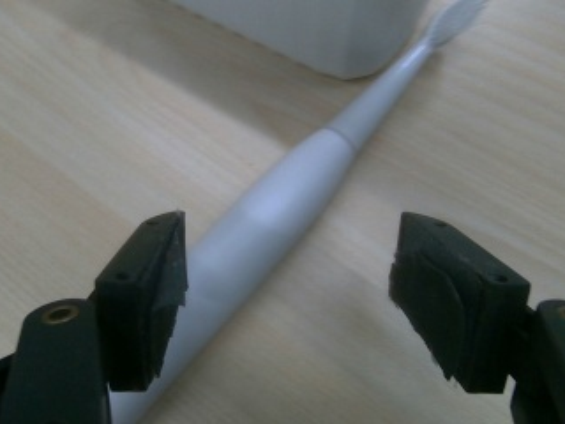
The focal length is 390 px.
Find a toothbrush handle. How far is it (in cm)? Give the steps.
Position in the image: (279, 207)
Edge pixels: (192, 247), (248, 295)
Size in pixels = √((248 − 192)² + (295 − 247)²) = 74 px
True size ≈ 2.7 cm
Depth = focal length × true size / size in pixels = 390 × 2.7 / 74 = 14.2 cm
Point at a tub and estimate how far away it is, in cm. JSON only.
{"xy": [315, 27], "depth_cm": 13.4}
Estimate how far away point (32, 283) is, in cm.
14.8
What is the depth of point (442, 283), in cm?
7.9
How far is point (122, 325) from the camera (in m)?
0.07
